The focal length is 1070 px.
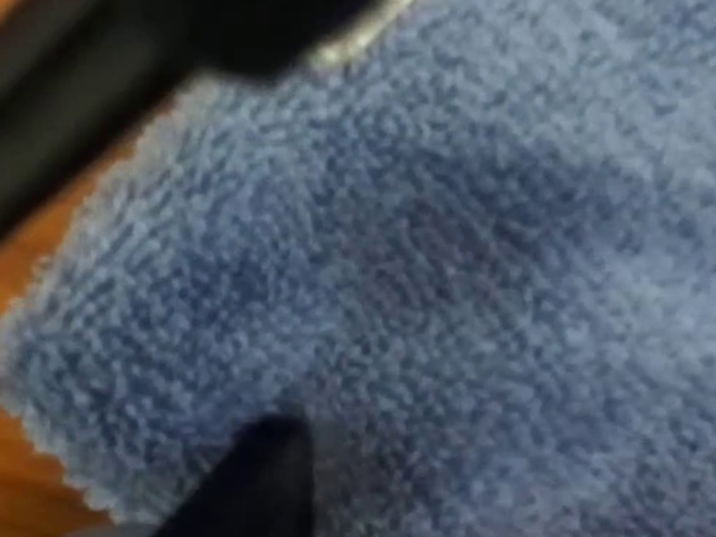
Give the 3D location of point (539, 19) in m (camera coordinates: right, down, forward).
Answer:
(0.023, -0.031, 0.135)

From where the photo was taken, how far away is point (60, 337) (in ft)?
0.450

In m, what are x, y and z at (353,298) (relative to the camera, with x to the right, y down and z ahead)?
(-0.001, 0.004, 0.140)

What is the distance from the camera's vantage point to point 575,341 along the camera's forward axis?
0.138 m

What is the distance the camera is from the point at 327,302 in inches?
5.53

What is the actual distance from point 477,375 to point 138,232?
4.7 cm

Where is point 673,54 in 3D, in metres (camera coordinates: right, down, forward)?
(0.040, -0.027, 0.136)

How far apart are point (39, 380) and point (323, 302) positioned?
38 mm

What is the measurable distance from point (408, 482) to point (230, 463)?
0.026m

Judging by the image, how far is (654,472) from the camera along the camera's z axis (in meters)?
0.141

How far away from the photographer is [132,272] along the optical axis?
0.135 m

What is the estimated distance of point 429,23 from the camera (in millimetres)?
135

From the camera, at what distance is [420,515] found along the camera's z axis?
0.467 ft

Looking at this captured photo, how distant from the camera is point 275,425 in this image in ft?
0.454

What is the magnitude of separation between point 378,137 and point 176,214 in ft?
0.089

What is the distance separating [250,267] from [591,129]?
0.047 m

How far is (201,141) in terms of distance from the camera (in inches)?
5.26

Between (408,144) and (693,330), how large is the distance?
0.146ft
